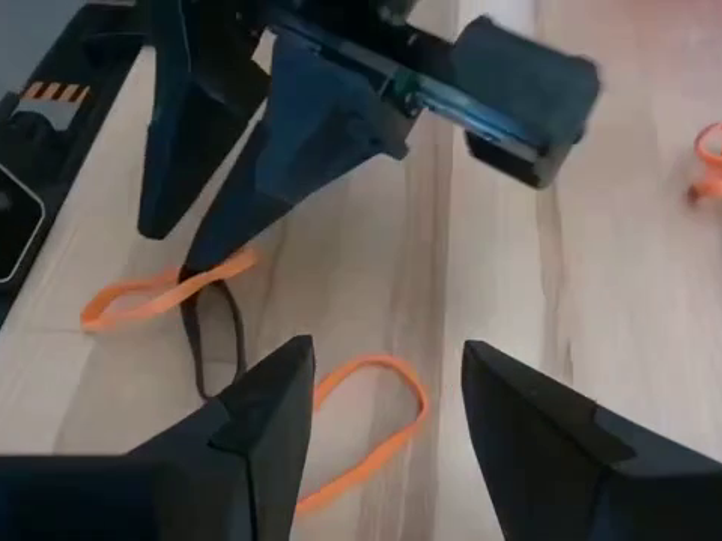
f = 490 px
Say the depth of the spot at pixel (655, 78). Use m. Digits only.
0.250

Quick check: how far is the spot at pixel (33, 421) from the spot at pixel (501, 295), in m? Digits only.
0.187

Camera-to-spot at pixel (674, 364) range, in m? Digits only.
0.179

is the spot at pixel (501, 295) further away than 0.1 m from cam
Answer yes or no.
Yes

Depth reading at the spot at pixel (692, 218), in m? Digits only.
0.209

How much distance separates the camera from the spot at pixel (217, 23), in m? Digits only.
0.151

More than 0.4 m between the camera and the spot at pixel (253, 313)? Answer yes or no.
No

